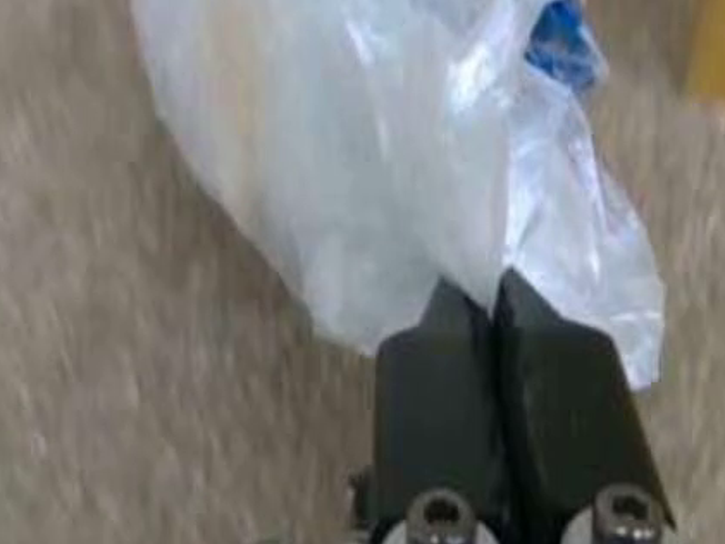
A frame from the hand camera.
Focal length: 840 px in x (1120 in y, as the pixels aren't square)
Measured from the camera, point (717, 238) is 0.205 m away.
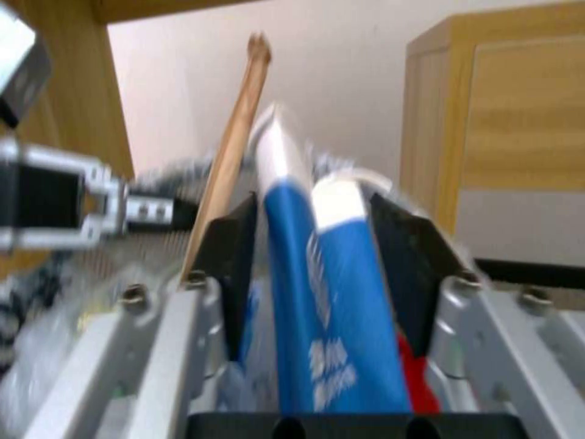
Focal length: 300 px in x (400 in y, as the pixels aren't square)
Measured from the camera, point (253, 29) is 0.764 m away.
